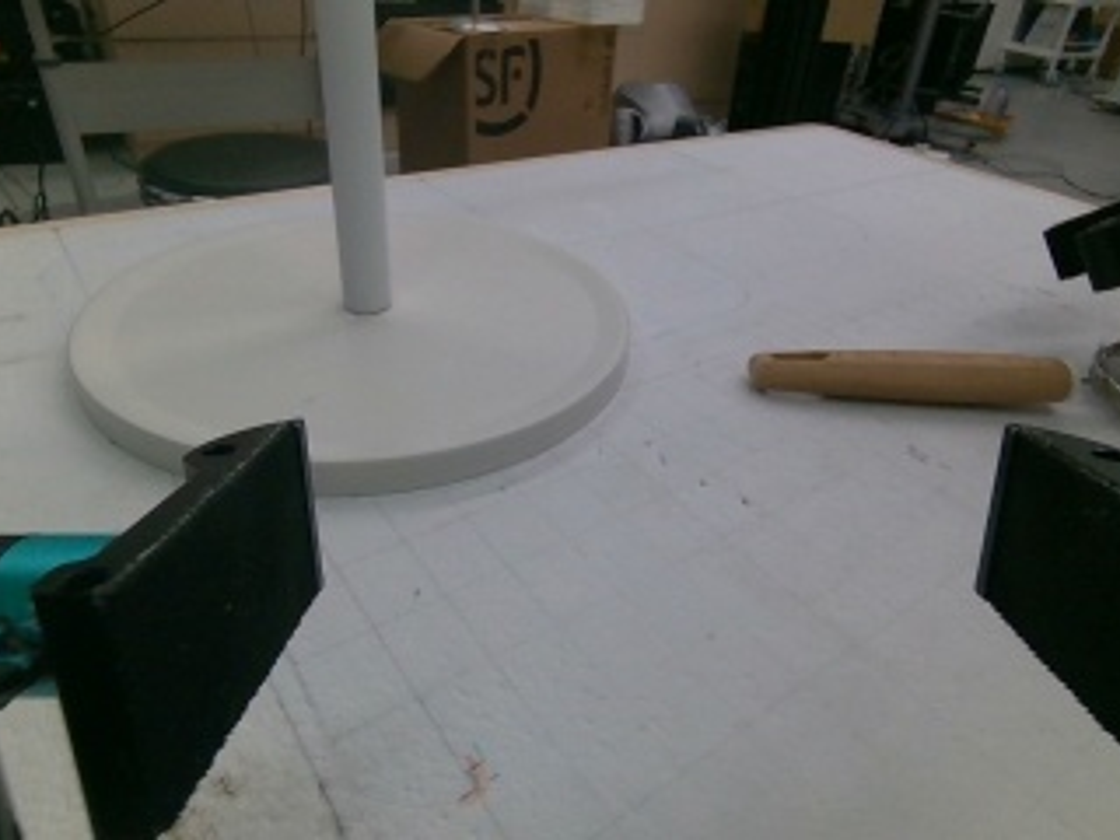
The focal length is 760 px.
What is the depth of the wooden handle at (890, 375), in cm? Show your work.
Actual size ~ 12.1 cm
Edges: (750, 370), (1068, 383)
Size in the image = sqrt((1068 - 750)**2 + (383 - 370)**2) = 318 px
Distance from the camera = focal length * actual size / size in the image = 760 * 12.1 / 318 = 28.9 cm
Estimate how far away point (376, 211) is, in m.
0.284
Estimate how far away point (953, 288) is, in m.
0.396
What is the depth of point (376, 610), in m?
0.195
